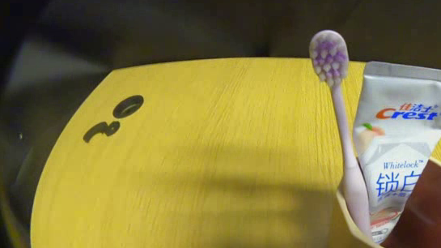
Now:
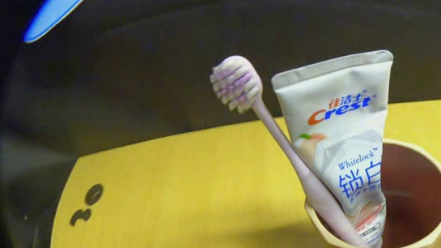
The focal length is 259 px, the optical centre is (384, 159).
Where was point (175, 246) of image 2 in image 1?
[249, 171]
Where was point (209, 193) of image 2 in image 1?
[298, 118]
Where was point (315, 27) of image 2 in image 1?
out of view
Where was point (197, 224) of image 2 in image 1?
[282, 148]
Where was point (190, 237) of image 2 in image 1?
[273, 162]
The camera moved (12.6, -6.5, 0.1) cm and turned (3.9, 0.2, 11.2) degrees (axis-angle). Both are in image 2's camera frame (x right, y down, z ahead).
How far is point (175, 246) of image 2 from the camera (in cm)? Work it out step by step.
Same point in image 1: (249, 171)
Lens distortion: too large to triangulate
Estimated depth ≈ 21.6 cm
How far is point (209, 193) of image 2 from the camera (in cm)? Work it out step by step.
Same point in image 1: (298, 118)
Lens distortion: too large to triangulate
Estimated depth ≈ 28.7 cm
